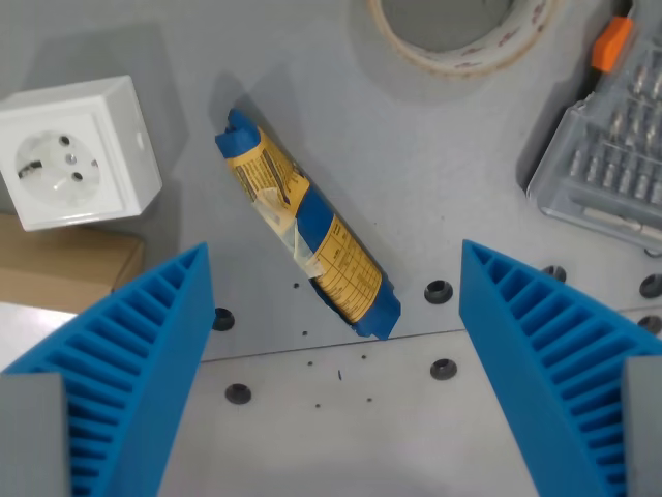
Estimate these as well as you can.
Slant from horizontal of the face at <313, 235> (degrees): 48
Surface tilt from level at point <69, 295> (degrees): 15
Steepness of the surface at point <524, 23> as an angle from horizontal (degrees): 89
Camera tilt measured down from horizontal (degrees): 64
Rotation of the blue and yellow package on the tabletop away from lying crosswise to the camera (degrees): 54
